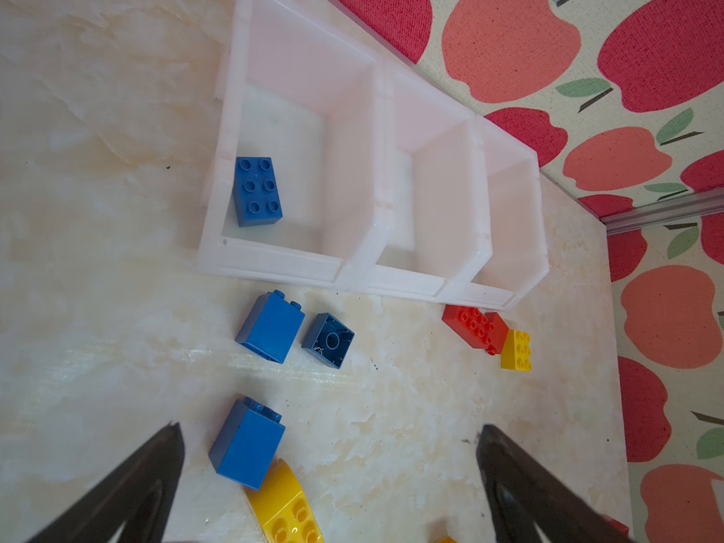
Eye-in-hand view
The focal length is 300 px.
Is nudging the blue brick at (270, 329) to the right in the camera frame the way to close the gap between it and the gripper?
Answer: Yes.
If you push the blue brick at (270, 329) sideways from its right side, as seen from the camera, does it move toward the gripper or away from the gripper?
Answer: Away from the gripper.
